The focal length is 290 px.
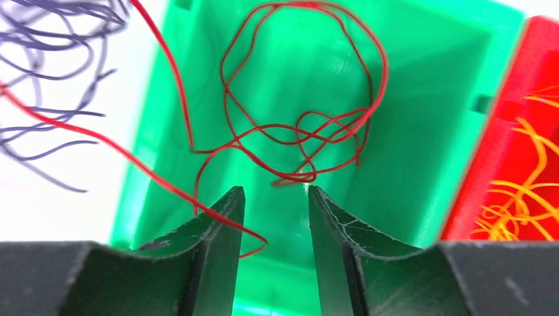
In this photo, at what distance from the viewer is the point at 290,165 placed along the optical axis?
181 mm

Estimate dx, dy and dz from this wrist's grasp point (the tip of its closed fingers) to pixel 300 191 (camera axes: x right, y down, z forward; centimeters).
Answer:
(1.6, 0.4, 3.5)

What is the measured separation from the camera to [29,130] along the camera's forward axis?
0.165m

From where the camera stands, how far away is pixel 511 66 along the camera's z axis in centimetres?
10.7

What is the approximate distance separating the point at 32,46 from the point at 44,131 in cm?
4.7

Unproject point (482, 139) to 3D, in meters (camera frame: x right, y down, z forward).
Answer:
(0.080, -0.008, 0.111)

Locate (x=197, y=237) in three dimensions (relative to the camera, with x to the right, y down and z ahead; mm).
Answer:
(-23, 23, 82)

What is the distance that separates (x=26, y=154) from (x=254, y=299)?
15.8 cm

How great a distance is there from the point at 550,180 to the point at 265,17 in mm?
203

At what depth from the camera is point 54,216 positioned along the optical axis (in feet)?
0.576

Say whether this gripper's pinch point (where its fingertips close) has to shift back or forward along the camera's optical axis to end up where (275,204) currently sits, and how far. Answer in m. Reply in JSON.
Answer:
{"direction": "forward", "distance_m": 0.035}

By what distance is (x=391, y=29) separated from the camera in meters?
0.125

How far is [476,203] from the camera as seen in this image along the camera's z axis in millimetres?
115

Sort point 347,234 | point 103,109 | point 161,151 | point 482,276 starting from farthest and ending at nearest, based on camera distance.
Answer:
1. point 103,109
2. point 161,151
3. point 347,234
4. point 482,276

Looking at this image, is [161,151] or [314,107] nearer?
[161,151]

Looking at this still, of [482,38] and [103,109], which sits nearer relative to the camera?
[482,38]

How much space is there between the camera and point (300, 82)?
0.173 metres

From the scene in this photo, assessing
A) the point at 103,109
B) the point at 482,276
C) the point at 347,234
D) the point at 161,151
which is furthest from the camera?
the point at 103,109

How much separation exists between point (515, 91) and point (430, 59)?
38 millimetres

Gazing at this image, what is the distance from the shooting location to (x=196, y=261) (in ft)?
0.205

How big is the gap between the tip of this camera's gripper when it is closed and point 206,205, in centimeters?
5.6

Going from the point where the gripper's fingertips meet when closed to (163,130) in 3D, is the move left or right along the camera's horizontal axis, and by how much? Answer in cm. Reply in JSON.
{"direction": "left", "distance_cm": 4.0}

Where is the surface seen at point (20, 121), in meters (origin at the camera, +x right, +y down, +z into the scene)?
(-0.150, -0.022, 0.164)

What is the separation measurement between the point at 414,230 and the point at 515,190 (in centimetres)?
11.8

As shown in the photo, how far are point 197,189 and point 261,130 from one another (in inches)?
2.12

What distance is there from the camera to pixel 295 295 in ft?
0.546

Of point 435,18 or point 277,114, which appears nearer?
point 435,18
